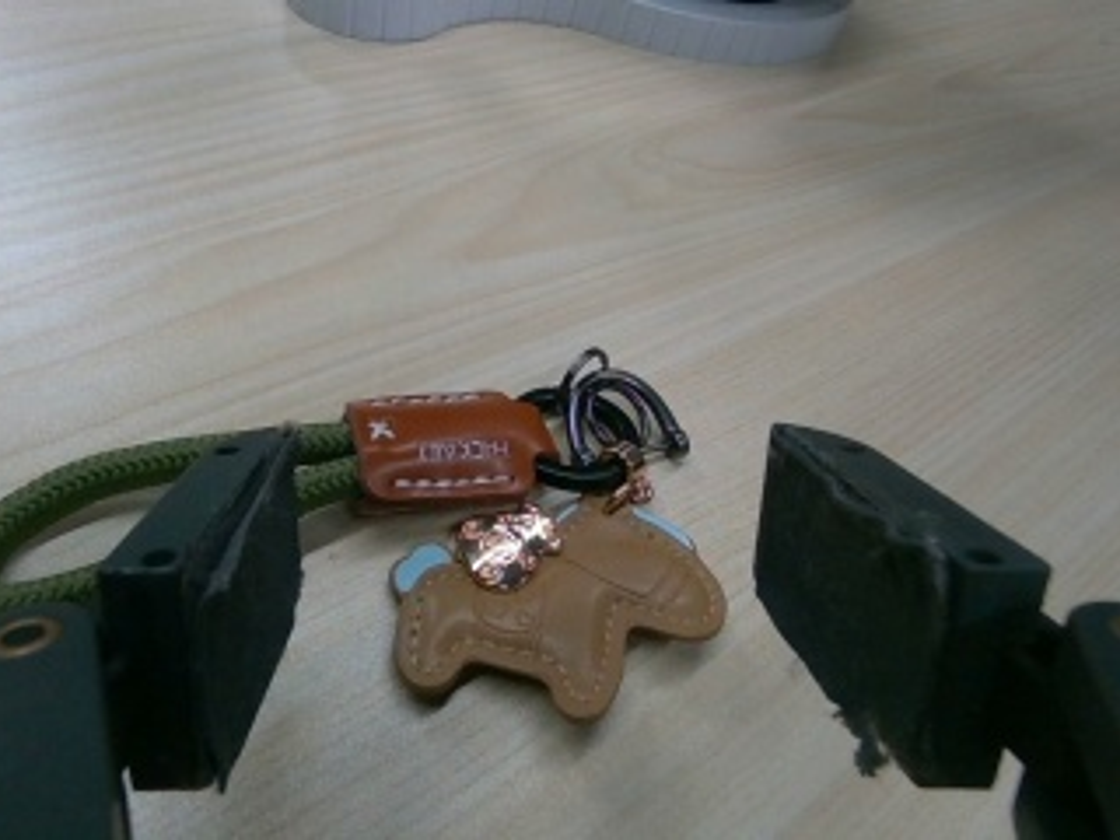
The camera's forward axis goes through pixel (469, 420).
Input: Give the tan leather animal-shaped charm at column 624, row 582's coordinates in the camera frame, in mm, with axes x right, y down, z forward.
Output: (27, 28, 133)
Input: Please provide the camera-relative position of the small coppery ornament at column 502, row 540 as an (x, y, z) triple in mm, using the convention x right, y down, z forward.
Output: (6, 21, 135)
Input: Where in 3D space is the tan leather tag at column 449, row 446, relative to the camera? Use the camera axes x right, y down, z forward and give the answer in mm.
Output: (-4, 5, 138)
